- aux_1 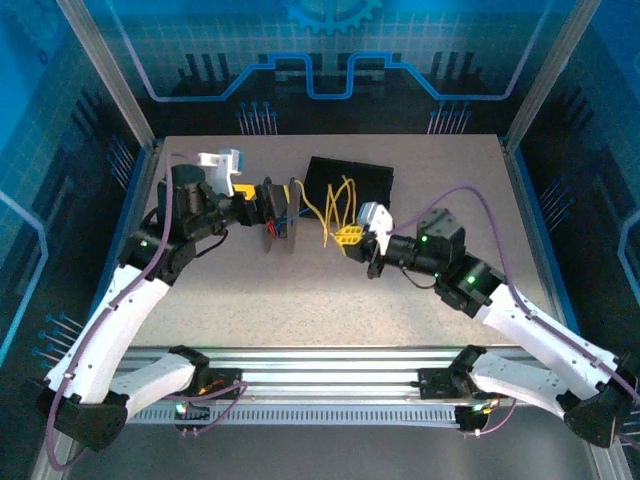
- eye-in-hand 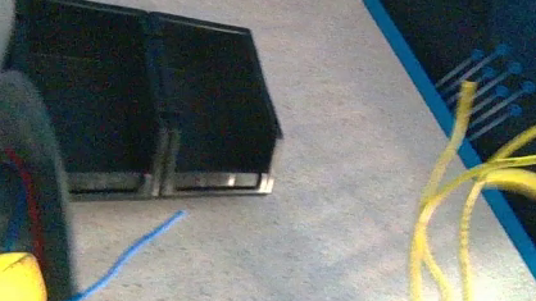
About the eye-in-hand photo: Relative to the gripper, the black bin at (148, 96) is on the left.
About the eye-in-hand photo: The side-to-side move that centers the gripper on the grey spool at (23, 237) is 14.1 centimetres left.
